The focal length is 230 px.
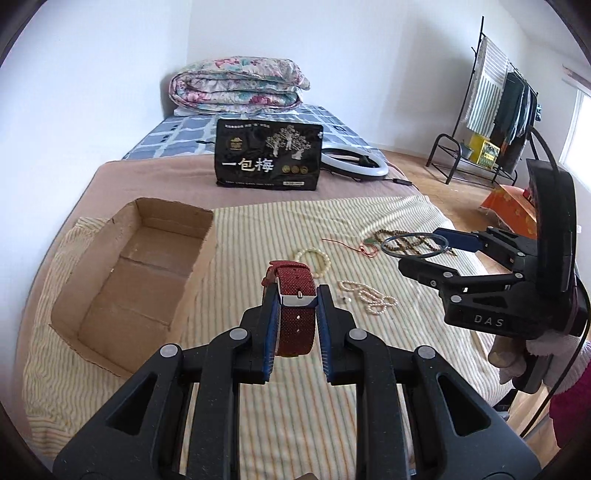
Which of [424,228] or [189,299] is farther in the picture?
[424,228]

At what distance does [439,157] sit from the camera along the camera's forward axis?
1.95 meters

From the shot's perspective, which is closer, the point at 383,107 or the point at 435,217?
the point at 435,217

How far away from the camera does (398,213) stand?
0.50 meters

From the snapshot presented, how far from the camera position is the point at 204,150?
2.148 ft

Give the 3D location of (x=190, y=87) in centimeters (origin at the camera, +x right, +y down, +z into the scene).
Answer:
(-54.1, -73.8, 89.2)

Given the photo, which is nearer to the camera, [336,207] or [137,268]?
[137,268]

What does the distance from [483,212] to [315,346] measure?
1858mm

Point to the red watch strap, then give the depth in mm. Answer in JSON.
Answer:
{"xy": [294, 290], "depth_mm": 115}

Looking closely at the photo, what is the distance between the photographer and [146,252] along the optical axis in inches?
12.12

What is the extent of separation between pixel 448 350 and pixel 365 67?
74.00 inches

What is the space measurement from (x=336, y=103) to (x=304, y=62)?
42.4cm

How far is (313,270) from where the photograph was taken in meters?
0.35

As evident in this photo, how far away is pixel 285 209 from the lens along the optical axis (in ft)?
1.49

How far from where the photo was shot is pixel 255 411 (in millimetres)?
186

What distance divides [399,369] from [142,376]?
0.285 feet

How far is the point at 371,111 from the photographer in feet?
5.42

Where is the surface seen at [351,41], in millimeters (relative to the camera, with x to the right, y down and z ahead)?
(408, -1428, 1215)
